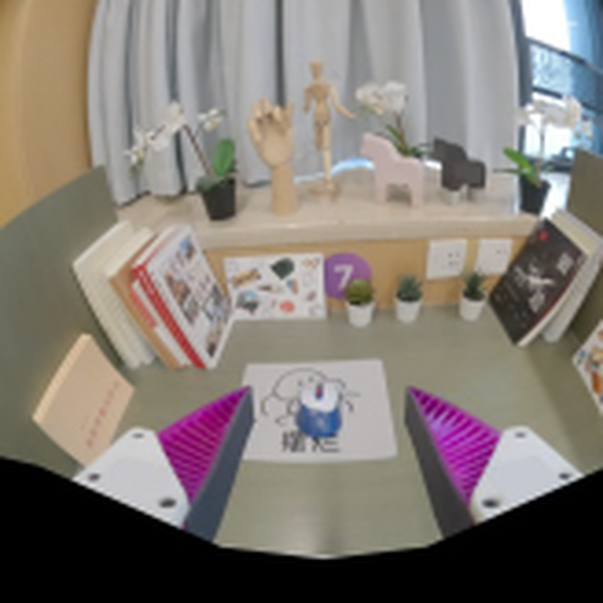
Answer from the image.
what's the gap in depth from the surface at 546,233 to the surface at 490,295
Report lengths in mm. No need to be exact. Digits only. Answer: 141
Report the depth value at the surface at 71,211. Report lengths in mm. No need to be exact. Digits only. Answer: 469
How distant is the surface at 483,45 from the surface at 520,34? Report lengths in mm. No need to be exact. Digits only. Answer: 281
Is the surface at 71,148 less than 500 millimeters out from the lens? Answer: No
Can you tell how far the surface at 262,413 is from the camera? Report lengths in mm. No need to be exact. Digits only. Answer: 521
